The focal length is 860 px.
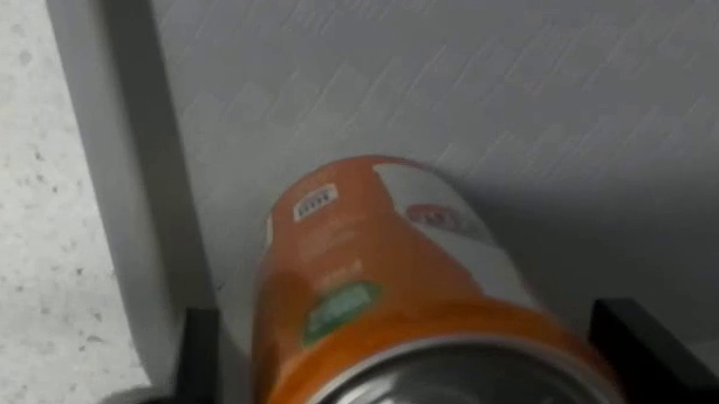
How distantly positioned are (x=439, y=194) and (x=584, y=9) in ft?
0.19

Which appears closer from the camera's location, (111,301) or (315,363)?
(315,363)

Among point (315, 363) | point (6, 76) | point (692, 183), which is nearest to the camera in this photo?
point (315, 363)

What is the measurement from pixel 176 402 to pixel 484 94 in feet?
0.40

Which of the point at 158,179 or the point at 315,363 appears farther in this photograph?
the point at 158,179

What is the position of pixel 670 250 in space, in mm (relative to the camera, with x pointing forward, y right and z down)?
(230, 78, 13)

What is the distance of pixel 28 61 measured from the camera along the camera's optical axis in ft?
0.65

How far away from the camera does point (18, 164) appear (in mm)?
205

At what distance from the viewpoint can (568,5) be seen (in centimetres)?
21.1

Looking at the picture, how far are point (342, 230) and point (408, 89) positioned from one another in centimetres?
5.6

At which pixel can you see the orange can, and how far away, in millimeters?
[370,273], 146 millimeters

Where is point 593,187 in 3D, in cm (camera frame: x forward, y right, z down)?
(22.3, 5.7, -0.3)

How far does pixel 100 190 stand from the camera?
205 millimetres

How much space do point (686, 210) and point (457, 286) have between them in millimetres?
112

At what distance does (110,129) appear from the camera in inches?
7.92

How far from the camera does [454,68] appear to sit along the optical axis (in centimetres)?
21.2

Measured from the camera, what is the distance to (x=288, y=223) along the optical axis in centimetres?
18.5

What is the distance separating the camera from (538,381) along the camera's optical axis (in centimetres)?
12.9
